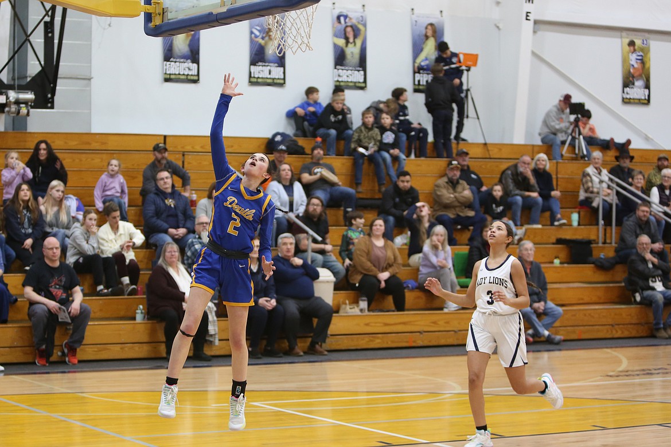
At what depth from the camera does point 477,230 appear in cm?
1303

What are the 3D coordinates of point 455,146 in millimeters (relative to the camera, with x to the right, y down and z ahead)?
(2390, -1534, 16125)

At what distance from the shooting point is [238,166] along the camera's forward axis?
1378 centimetres

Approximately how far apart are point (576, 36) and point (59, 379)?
1370 cm

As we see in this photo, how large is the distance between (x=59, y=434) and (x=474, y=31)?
13413 millimetres

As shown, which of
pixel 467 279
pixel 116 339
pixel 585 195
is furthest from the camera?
pixel 585 195

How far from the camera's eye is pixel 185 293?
1016 centimetres

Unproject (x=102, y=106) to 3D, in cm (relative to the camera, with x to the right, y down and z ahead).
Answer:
(-415, -208, 1448)

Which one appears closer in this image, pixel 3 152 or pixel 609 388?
pixel 609 388

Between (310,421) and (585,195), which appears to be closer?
(310,421)

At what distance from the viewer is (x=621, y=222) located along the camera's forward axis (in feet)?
50.0

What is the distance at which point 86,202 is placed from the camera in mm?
12891

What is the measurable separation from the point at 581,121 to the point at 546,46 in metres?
1.91

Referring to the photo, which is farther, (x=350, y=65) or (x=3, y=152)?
(x=350, y=65)

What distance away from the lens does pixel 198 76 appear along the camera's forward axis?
1502 cm

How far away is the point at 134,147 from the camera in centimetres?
1366

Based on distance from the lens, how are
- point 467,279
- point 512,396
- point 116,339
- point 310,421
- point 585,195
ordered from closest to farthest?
point 310,421 → point 512,396 → point 116,339 → point 467,279 → point 585,195

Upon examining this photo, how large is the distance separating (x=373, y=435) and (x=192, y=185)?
812cm

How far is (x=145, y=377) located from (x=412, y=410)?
3.16 m

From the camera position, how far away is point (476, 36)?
56.5 feet

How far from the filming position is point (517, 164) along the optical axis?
14.6m

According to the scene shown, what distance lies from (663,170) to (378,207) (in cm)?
553

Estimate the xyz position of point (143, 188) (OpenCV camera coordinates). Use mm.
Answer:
(-2849, -524, 12039)
